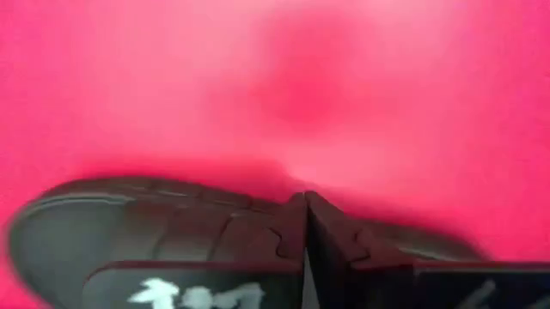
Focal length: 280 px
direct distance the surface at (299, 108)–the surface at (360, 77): 1.3 in.
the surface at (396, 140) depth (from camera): 5.5 in.
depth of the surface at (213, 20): 4.8 in.
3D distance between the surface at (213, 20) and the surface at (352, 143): 3.5 in.
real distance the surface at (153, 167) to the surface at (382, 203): 5.0 in.
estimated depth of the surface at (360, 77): 5.1 in.
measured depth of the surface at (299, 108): 5.3 in.
